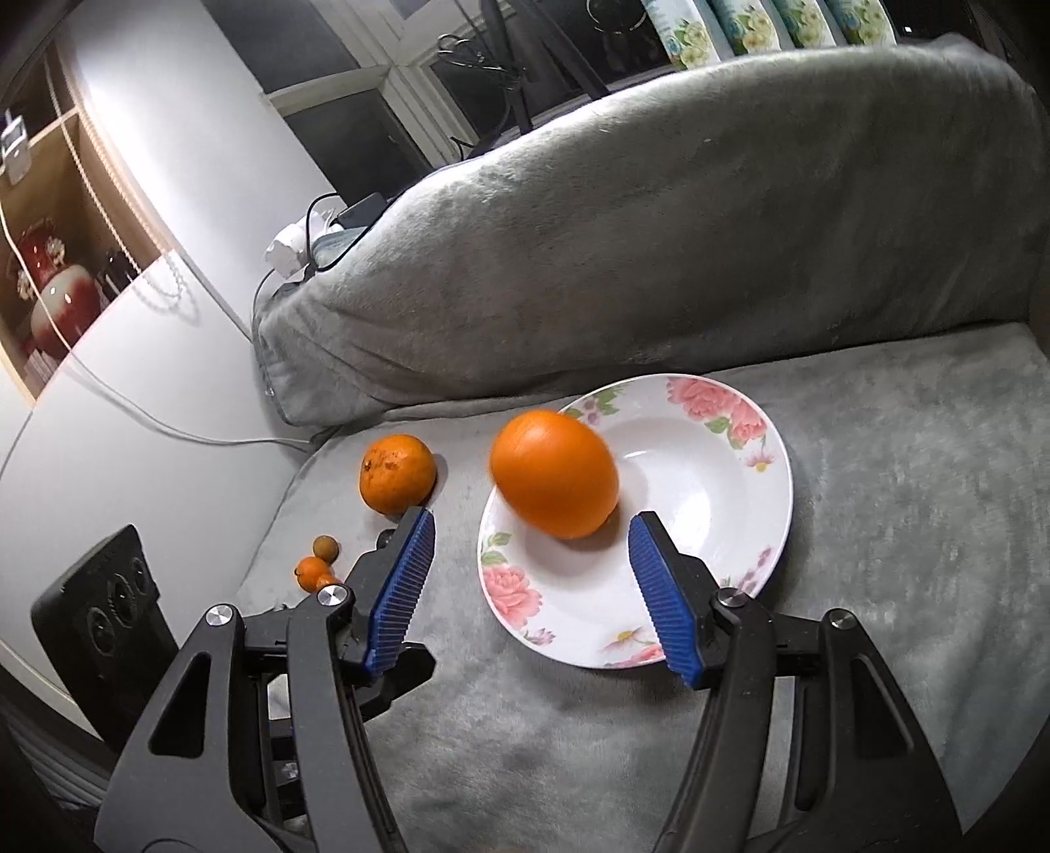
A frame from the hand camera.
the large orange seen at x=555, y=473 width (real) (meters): 0.075
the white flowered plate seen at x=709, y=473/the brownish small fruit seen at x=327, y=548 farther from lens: brownish small fruit
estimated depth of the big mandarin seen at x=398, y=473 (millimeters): 313
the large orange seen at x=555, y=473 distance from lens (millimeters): 197
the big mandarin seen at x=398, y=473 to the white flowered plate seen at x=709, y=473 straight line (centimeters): 23.2
